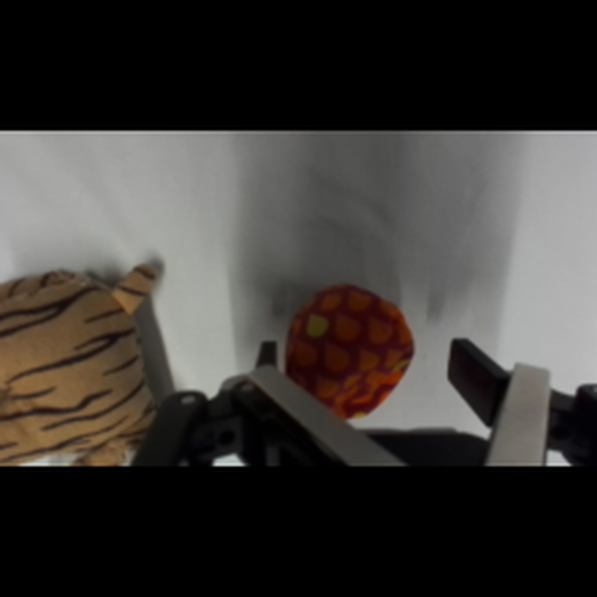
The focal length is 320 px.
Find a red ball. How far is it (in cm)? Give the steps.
Location: (350, 350)
Opposite edges: (303, 310), (395, 383)
Size in the image = sqrt((395 - 303)^2 + (383 - 310)^2) = 117 px
True size ≈ 5.0 cm
Depth = focal length * true size / size in the image = 320 * 5.0 / 117 = 13.7 cm
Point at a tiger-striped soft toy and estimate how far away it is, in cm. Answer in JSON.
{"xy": [67, 361], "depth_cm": 13.0}
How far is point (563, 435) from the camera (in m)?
0.101
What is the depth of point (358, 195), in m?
0.160
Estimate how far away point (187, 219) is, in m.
0.163
